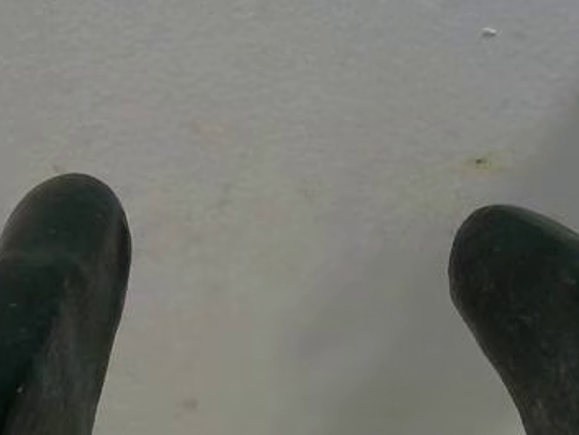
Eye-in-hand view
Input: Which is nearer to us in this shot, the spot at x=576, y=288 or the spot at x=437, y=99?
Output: Pretty sure it's the spot at x=576, y=288.
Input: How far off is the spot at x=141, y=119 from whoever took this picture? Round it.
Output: Somewhere near 29 centimetres.
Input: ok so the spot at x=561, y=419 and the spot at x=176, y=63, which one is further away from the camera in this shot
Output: The spot at x=176, y=63 is the farther one.
